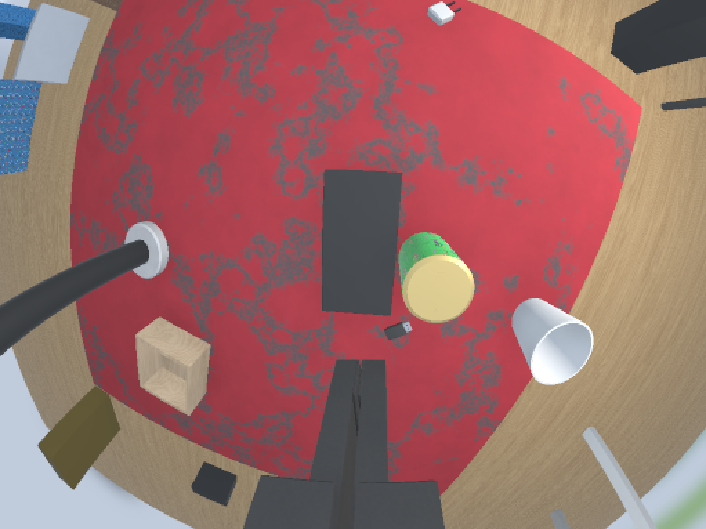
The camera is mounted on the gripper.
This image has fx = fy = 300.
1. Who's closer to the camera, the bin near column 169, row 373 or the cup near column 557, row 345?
The cup
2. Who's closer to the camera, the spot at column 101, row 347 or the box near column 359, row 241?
The box near column 359, row 241
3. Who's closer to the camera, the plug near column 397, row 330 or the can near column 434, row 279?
The can
